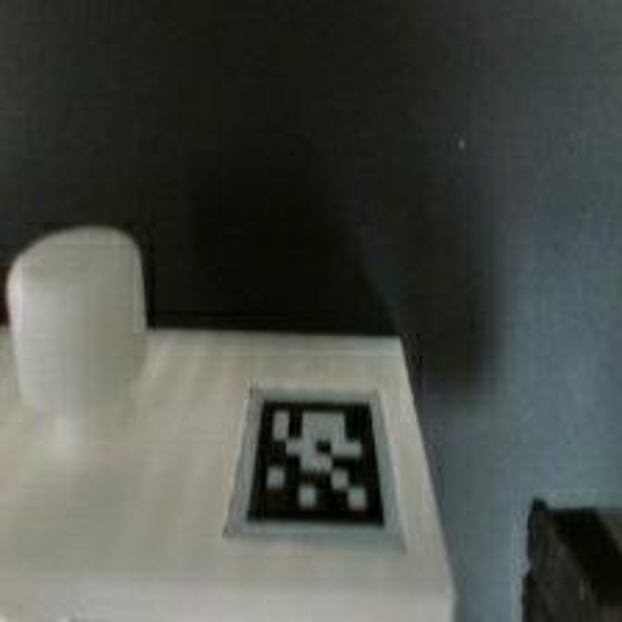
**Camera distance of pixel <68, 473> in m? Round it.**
0.07 m

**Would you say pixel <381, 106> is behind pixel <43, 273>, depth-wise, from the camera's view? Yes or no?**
yes

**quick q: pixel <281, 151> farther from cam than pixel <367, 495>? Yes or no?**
yes

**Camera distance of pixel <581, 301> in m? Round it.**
0.09 m

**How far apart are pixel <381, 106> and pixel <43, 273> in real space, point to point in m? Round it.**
0.06 m

